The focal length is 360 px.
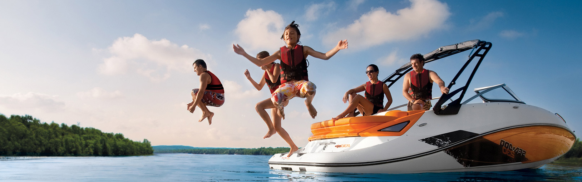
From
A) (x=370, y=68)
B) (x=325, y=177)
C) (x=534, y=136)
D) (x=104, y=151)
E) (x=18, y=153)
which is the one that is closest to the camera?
(x=325, y=177)

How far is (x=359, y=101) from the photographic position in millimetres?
6845

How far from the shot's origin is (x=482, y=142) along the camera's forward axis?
19.4ft

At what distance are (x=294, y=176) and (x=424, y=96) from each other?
3.11m

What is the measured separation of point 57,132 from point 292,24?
77.4m

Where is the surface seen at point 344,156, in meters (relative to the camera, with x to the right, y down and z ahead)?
(0.88, 1.08, 5.99)

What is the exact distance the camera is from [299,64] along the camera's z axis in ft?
17.0

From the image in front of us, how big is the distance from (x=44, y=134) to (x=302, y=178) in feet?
233

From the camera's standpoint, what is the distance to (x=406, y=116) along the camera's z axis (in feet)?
19.6

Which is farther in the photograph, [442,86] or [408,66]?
[408,66]

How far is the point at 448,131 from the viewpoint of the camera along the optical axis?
5.81m

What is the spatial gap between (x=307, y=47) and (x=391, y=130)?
1978 mm

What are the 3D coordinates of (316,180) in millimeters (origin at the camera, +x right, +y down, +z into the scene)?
(341, 1182, 4770)

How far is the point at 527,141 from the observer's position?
631cm

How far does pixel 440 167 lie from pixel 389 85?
3171 millimetres

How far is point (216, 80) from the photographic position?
19.6ft

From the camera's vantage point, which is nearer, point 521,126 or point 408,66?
point 521,126

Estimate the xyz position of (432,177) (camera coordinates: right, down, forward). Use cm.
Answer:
(199, 122, 513)

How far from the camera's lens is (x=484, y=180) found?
15.9ft

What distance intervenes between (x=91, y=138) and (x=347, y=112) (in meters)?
85.2

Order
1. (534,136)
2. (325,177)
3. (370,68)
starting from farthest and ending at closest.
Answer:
(370,68) > (534,136) > (325,177)

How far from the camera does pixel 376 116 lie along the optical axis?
602 cm

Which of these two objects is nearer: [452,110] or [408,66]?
[452,110]
